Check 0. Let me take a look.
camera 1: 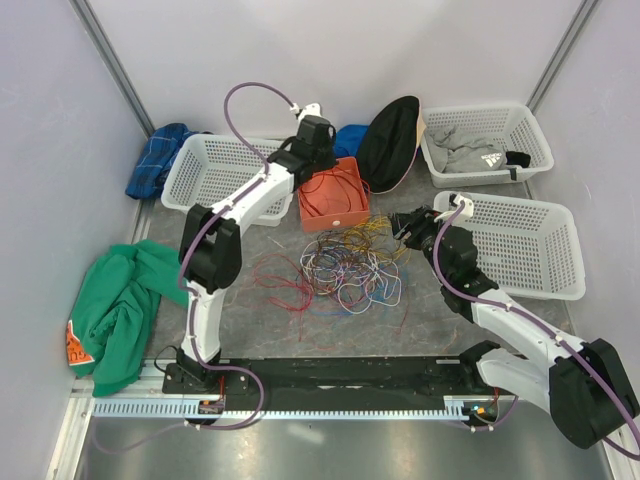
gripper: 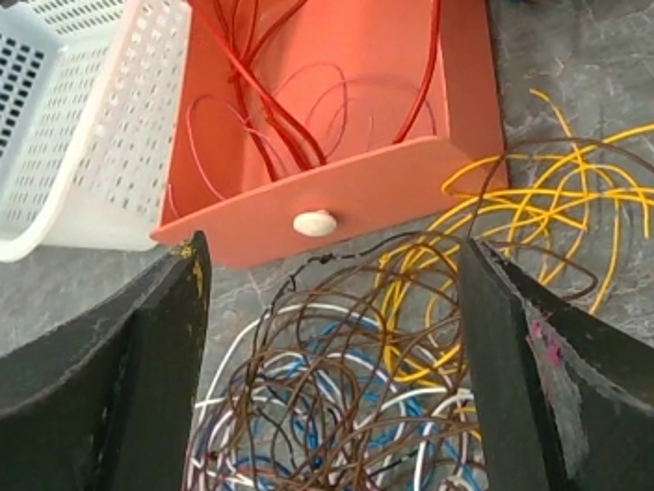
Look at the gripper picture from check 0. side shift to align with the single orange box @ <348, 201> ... Right: 0.2 inches
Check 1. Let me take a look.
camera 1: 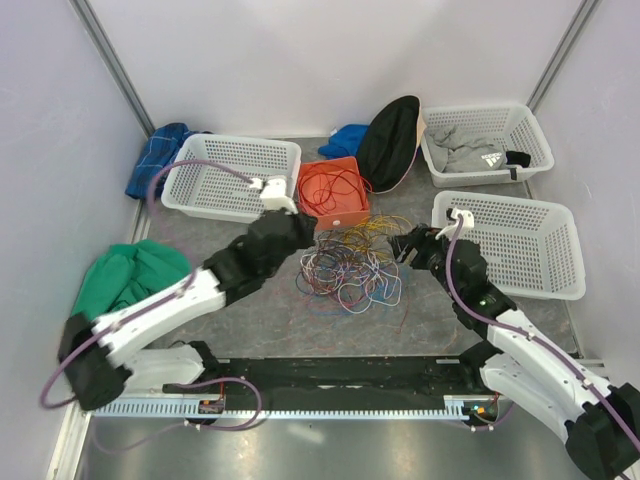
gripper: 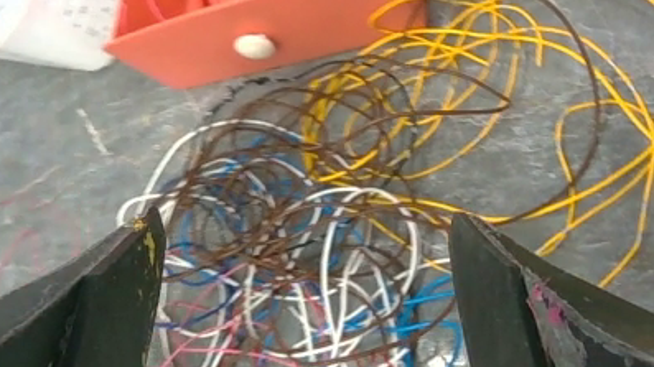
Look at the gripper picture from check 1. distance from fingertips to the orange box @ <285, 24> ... 8.4 inches
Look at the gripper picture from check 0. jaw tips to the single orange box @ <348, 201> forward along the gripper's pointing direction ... 5.0 inches
